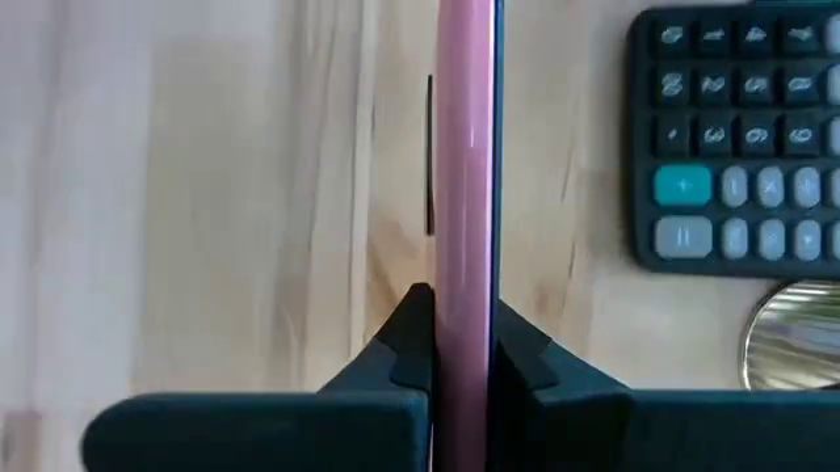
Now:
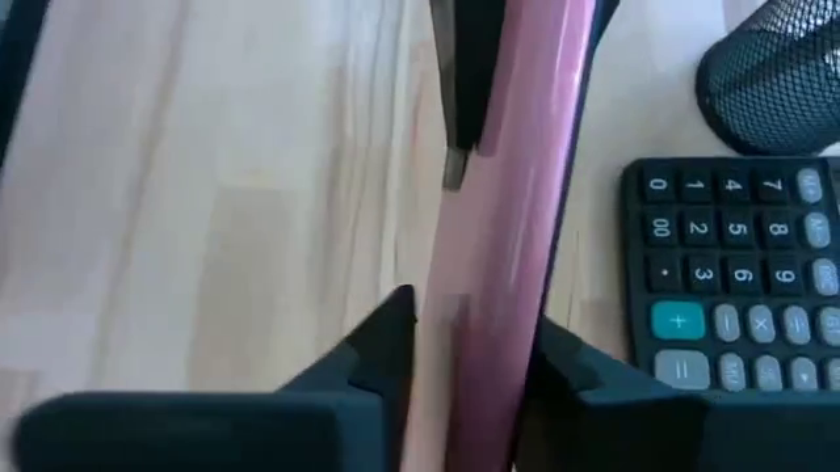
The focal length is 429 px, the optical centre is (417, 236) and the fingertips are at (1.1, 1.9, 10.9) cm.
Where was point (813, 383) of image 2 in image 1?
[815, 247]
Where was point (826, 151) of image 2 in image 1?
out of view
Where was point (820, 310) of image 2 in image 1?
[833, 171]
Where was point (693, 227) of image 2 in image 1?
[706, 84]
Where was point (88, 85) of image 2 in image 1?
out of view
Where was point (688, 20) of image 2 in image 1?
out of view
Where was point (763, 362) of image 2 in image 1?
[768, 227]
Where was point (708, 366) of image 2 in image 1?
[711, 232]
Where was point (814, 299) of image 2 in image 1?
[829, 160]
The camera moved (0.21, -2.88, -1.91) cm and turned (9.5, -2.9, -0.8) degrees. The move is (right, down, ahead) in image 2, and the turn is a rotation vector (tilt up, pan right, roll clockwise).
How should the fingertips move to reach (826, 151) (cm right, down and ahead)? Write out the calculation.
Same point in image 1: out of view, so can't triangulate
Depth by eye: about 21.7 cm
Right of the camera: about 20.9 cm
Down from the camera: about -4.4 cm
From the fingertips = (right, down, depth) - fingertips = (20.9, -4.4, 21.7) - (1.1, 1.9, 10.9) = (19.8, -6.3, 10.8) cm
Would the fingertips close on that exact spot? no
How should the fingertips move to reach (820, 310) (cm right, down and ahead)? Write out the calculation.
Same point in image 1: (833, 171)
Lens distortion: small
Without the rotation = (833, 171) rotated by (-9.5, 2.9, 0.8) degrees = (873, 247)
Shift in y = 247 - 310 = -63 px
Pixels from centre = 247 - 236 = 11 px
Depth = (focal length * move down - pixels from centre * move ahead) / shift = (429 * (-2.88) - 11 * (-1.91)) / (-63) = (-1235.52 - (-21.01)) / (-63) = -1214.51 / (-63) = 19.3 cm
Right of the camera: about 18.4 cm
Down from the camera: about 3.4 cm
From the fingertips = (right, down, depth) - fingertips = (18.4, 3.4, 19.3) - (1.1, 1.9, 10.9) = (17.3, 1.5, 8.4) cm
Would the fingertips close on that exact spot? no
